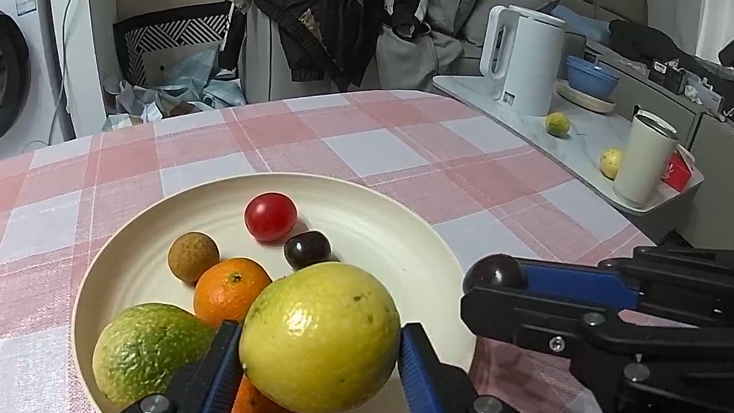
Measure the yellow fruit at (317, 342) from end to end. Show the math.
Real size ≈ 4.5 cm
Opposite edges: (246, 374), (395, 308)
Apparent size = √((395 - 246)² + (374 - 308)²) = 163 px
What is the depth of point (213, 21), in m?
1.444
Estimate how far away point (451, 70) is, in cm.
110.4
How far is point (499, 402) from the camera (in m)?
0.075
